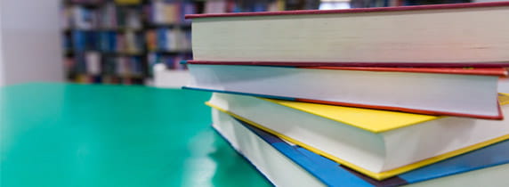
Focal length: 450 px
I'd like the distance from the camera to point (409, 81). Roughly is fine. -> 12 inches.
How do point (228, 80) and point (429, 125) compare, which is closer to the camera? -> Point (429, 125).
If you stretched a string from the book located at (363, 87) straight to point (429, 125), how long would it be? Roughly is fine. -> 2 inches.
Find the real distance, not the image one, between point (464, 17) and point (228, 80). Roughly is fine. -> 8 inches.
